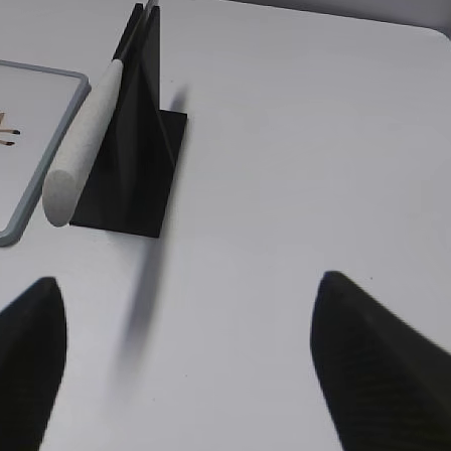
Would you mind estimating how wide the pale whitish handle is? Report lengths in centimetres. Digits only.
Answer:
2.0
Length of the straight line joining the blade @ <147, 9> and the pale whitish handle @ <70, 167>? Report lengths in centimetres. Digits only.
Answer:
19.8
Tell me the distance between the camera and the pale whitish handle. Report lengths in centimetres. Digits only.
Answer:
26.3
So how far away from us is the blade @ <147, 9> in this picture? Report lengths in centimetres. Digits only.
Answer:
40.0
